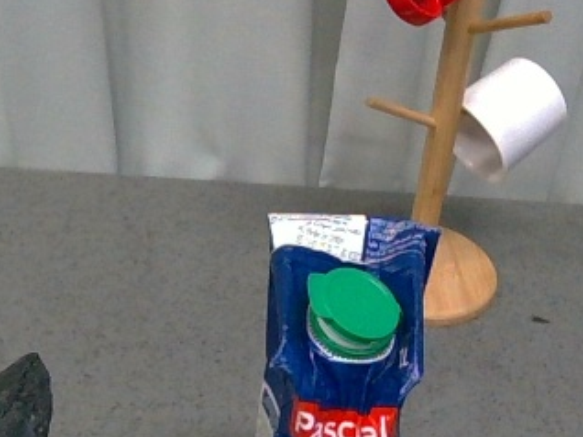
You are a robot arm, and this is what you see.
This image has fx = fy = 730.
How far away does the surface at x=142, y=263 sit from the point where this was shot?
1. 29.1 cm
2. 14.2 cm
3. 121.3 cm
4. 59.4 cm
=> 4
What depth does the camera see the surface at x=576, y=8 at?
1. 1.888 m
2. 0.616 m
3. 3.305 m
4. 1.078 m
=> 2
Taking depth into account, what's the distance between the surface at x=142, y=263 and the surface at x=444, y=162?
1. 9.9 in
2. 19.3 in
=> 1
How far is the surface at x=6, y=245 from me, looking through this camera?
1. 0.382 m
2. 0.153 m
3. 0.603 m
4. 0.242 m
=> 3
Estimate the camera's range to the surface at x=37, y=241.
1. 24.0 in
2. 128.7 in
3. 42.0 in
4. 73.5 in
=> 1
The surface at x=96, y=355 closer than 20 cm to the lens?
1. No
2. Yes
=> 1
